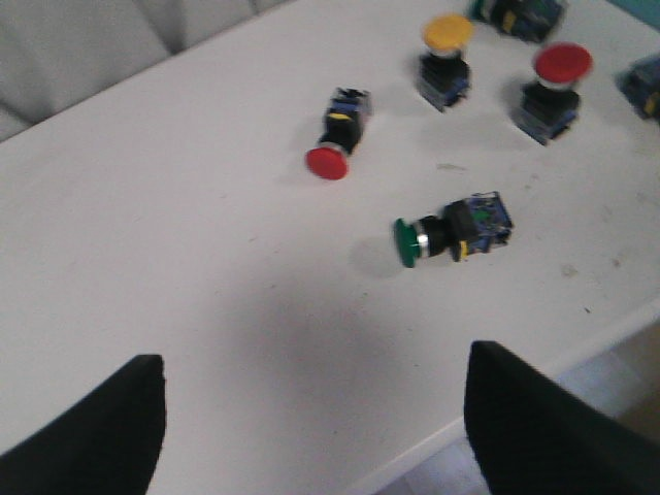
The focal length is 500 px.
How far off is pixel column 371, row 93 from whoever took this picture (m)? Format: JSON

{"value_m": 0.483}

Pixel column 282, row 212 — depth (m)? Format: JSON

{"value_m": 0.429}

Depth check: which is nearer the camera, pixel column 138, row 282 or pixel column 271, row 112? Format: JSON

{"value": "pixel column 138, row 282"}

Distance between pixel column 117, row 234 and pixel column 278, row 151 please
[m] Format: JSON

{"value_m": 0.162}

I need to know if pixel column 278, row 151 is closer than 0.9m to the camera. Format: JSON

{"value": true}

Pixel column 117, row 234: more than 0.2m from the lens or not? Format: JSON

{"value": true}

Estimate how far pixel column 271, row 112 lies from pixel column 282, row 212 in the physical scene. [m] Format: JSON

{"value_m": 0.119}

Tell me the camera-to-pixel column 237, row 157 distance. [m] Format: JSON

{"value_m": 0.472}

